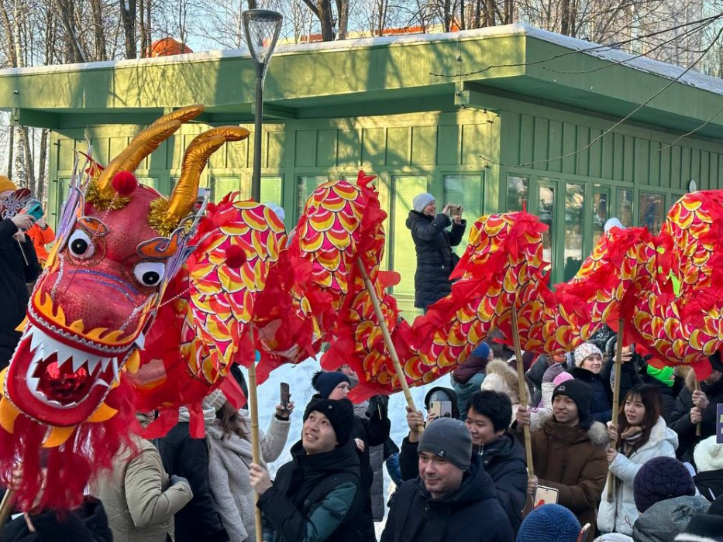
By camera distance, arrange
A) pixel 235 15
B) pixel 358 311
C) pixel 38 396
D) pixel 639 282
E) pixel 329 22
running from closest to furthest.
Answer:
pixel 38 396 → pixel 358 311 → pixel 639 282 → pixel 329 22 → pixel 235 15

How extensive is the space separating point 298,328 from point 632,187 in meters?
11.4

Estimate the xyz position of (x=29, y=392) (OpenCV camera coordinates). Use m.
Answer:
(-1.01, 0.37, 3.13)

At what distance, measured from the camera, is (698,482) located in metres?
4.70

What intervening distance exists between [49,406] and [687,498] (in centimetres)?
216

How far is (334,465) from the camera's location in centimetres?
413

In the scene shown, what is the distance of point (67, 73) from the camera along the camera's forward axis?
15165mm

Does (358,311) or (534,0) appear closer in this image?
(358,311)

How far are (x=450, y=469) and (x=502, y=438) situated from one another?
938 millimetres

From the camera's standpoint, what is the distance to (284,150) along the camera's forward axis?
47.1ft

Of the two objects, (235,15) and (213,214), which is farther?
(235,15)

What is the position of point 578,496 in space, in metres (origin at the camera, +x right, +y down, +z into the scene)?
(1.05, 1.09, 4.84)

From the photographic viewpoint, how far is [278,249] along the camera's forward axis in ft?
14.1

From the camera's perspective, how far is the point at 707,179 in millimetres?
16686

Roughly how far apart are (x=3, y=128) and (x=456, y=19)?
71.6 ft

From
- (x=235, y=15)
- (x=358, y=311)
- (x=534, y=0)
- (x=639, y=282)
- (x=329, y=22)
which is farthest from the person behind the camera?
(x=235, y=15)

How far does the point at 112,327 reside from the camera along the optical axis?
3289 millimetres

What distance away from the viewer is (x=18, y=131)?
3055 centimetres

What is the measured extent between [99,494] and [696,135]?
44.7ft

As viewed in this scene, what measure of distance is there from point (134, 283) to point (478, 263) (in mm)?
2174

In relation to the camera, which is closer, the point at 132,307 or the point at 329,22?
the point at 132,307

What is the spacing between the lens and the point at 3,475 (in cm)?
315

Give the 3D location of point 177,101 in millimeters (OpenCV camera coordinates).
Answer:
(-2544, -2349, 14106)
